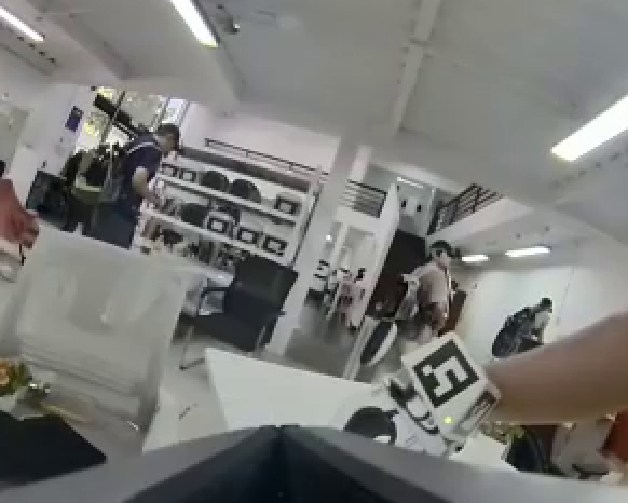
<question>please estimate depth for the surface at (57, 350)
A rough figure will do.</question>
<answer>0.7 m</answer>
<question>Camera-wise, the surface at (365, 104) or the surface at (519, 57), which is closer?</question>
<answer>The surface at (519, 57)</answer>
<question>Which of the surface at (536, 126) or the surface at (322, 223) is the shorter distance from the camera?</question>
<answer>The surface at (536, 126)</answer>
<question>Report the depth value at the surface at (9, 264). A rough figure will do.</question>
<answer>2.5 m</answer>
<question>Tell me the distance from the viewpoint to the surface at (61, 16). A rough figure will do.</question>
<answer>2.6 m</answer>
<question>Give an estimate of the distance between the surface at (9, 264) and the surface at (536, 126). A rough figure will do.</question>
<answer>5.3 m</answer>
